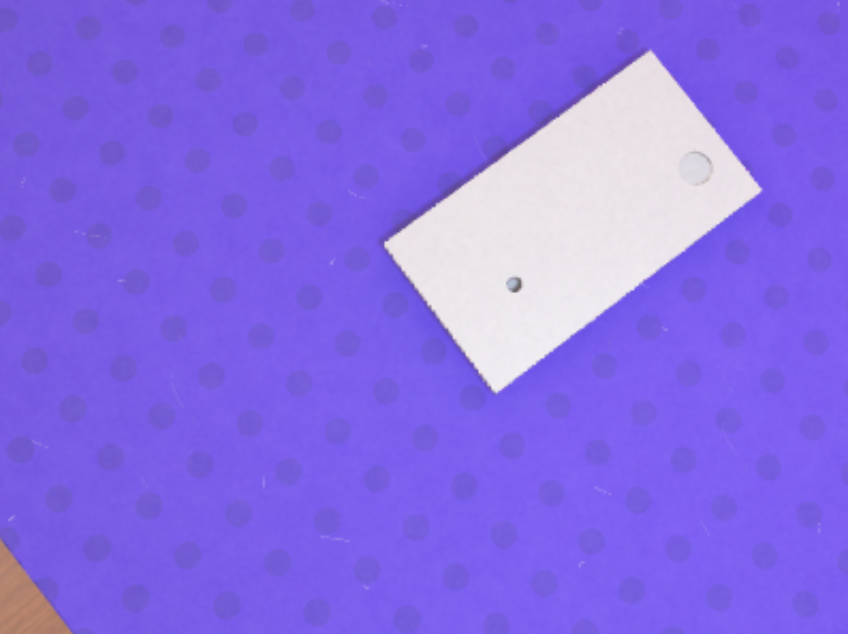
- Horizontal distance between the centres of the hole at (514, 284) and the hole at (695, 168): 14 cm
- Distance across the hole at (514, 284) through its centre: 1 cm
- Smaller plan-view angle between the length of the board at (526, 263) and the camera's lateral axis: 37°
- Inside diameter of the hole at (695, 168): 2 cm
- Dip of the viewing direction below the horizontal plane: 83°
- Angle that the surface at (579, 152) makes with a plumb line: 90°
